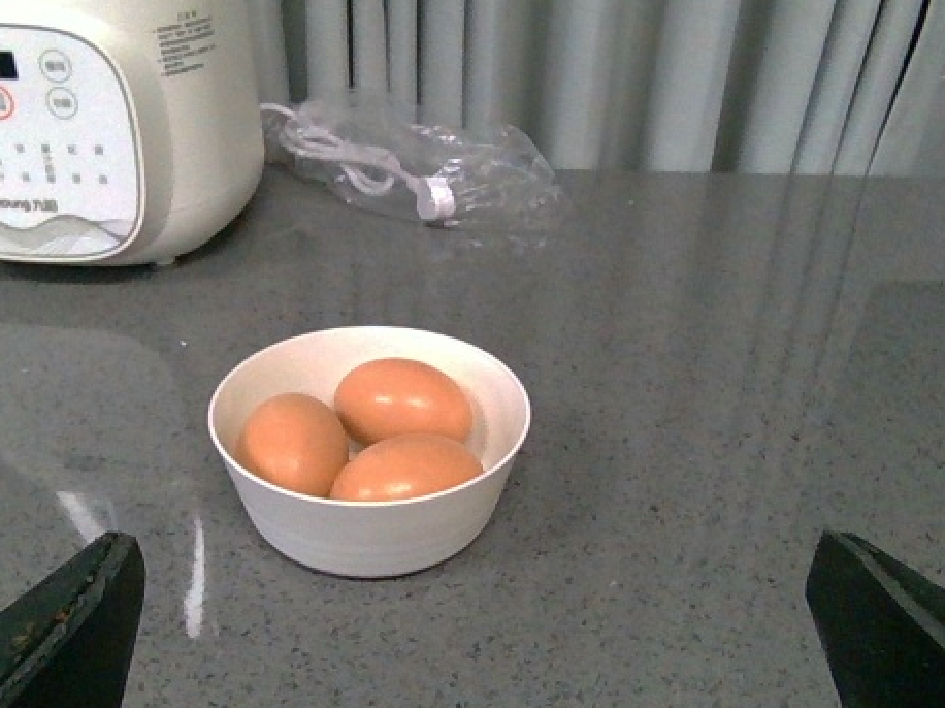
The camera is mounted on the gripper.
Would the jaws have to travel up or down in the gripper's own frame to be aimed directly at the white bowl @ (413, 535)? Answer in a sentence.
Move the gripper down.
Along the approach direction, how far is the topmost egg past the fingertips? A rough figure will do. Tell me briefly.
0.20m forward.
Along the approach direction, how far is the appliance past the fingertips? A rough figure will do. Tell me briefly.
0.37m forward.
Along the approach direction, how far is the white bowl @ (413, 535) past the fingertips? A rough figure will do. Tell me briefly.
0.13m forward.
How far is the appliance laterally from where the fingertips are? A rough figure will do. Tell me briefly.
Roughly 0.18m to the left for the appliance.
